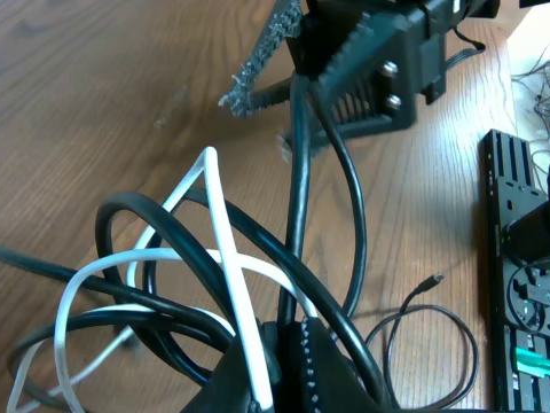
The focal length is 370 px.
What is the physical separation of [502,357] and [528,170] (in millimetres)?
276

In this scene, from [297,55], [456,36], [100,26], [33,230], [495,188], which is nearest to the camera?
[297,55]

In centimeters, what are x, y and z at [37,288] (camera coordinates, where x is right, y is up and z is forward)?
(-21.3, -7.4, 33.7)

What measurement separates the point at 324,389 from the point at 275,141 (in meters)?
0.433

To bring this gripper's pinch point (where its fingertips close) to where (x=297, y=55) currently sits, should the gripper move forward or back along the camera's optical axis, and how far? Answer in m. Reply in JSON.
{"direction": "forward", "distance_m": 0.153}

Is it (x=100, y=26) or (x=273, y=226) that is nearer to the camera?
(x=273, y=226)

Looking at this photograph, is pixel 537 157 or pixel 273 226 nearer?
pixel 273 226

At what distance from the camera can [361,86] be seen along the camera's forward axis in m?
0.197

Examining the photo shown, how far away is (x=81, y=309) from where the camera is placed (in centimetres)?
33.0

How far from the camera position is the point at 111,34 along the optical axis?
53.0cm

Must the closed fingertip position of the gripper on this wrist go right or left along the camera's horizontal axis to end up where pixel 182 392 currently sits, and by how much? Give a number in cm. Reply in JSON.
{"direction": "left", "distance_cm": 7.9}

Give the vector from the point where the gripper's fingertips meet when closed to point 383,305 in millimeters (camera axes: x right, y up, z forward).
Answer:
(112, -70, 290)

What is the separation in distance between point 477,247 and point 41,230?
18.96 inches

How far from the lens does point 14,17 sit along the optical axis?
513 mm

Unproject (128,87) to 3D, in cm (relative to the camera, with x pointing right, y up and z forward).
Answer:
(-18.8, 15.3, 48.4)

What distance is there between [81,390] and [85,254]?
0.398ft

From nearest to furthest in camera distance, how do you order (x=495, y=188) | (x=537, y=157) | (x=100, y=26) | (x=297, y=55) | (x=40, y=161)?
(x=297, y=55) → (x=40, y=161) → (x=495, y=188) → (x=100, y=26) → (x=537, y=157)

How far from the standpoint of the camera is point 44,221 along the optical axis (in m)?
0.370

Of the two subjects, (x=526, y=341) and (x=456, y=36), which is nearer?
(x=526, y=341)

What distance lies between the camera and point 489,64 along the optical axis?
666 millimetres

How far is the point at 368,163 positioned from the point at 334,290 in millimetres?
186

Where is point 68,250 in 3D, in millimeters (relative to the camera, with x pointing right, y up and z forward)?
(-198, -42, 360)

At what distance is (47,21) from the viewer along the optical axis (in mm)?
522

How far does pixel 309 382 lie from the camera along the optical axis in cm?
6.4

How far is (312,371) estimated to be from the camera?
68mm

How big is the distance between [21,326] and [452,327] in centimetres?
40.9

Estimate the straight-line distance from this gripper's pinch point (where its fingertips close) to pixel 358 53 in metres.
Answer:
0.145
